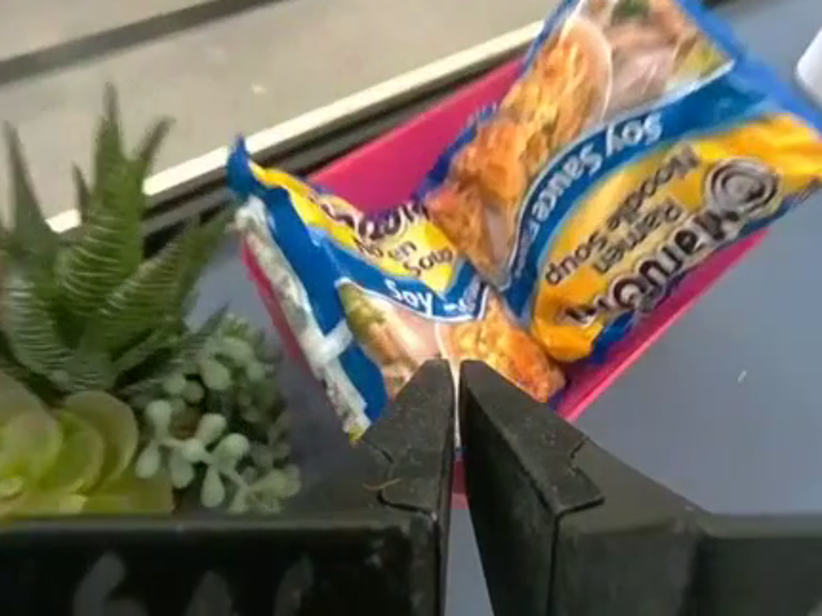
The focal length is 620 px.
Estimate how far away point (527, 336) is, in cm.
24.5
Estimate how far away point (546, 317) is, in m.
0.24
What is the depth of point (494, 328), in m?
0.23
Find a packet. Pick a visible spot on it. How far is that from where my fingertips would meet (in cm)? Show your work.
Where the fingertips would meet: at (457, 386), depth ~ 11.0 cm
Packet: at (647, 149), depth ~ 21.3 cm
Ahead = object depth - fingertip depth = 21.3 - 11.0 = 10.3 cm
Right of the fingertips ~ 7.6 cm
Down from the fingertips ~ -6.4 cm
Distance = sqrt(ahead**2 + right**2 + down**2) = sqrt(10.3**2 + 7.6**2 + (-6.4)**2) = 14.3 cm
